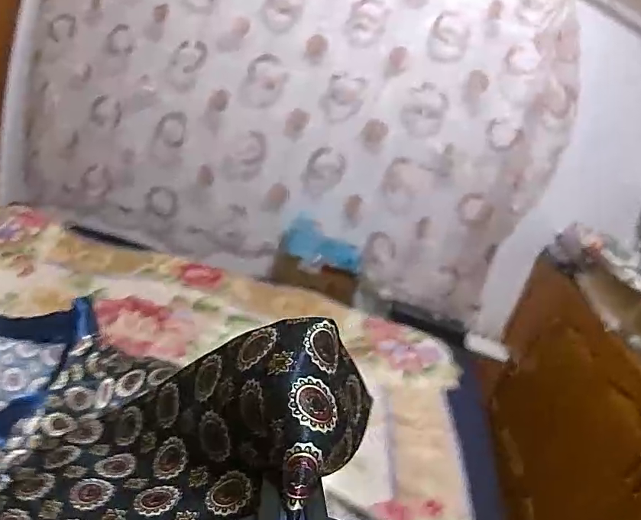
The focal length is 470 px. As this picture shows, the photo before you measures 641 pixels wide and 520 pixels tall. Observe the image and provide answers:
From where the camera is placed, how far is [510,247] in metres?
1.92

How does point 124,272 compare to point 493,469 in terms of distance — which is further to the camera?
point 124,272

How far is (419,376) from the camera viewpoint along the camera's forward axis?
111.9 cm

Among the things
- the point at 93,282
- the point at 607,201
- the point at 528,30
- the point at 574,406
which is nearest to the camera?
the point at 93,282

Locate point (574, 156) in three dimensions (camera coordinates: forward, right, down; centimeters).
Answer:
(176.8, 106.5, -48.4)

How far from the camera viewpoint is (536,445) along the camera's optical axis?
4.694ft

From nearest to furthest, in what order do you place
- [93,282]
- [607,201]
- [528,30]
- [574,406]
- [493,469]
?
[493,469] < [93,282] < [574,406] < [528,30] < [607,201]

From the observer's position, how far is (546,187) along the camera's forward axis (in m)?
1.82

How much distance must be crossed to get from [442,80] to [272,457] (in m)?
1.84

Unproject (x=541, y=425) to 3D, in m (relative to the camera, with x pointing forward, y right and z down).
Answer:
(1.447, 0.786, 0.541)

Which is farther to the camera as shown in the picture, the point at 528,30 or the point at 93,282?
the point at 528,30

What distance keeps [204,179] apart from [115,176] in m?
0.41

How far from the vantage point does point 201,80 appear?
5.822 feet

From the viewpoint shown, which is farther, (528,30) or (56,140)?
(56,140)

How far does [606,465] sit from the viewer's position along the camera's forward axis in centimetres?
103.1

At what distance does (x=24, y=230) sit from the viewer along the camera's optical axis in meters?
1.15

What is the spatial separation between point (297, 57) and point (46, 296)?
1287 mm

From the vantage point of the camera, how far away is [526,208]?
183.6cm

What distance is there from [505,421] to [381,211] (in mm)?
980

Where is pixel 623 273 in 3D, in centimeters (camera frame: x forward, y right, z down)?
(123.1, 92.3, -0.6)

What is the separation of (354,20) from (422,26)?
25.6cm

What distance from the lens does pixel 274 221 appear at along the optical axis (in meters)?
1.94

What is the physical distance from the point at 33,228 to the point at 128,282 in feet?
1.22
